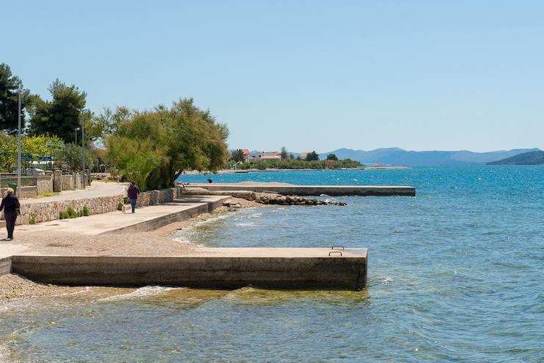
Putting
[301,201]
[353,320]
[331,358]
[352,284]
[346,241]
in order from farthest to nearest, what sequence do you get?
[301,201], [346,241], [352,284], [353,320], [331,358]

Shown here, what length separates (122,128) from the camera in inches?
2328

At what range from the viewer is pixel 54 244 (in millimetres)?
24914

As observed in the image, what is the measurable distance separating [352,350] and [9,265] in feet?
37.0

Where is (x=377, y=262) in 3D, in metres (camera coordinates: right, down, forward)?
(4.38, 3.35, 29.85)

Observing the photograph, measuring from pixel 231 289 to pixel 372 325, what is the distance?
233 inches

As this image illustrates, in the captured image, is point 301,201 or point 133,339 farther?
point 301,201

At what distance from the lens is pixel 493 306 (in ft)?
70.1

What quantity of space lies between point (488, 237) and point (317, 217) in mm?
16167

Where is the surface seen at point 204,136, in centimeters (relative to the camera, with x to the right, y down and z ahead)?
(-557, -376, 5996)

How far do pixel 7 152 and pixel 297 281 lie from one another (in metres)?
44.3

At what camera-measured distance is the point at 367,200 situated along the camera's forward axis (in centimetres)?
7931

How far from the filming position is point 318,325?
17988 millimetres

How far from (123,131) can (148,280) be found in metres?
38.1

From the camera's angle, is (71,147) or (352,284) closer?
(352,284)

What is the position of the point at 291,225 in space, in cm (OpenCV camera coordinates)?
(132, 290, 4760)

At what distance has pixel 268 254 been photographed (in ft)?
75.8

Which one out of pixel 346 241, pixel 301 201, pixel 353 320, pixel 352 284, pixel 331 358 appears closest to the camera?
pixel 331 358

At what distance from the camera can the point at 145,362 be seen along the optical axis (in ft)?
46.8

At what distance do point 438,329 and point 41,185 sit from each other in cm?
3620

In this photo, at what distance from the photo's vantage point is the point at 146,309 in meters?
19.1

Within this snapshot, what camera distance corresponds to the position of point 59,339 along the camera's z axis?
51.2 ft
